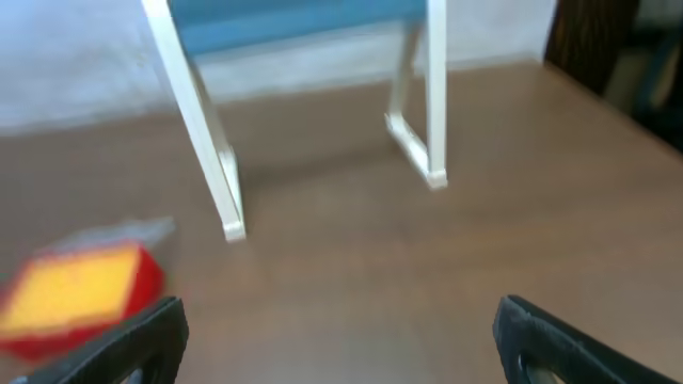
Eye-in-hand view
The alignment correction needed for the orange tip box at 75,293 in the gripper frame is 0.258m left and 0.169m down.
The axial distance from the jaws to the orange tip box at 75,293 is 0.169m.
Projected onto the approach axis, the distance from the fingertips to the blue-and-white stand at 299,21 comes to 0.320m.
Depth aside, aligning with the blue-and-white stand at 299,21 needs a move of 0.047m left and 0.060m up.
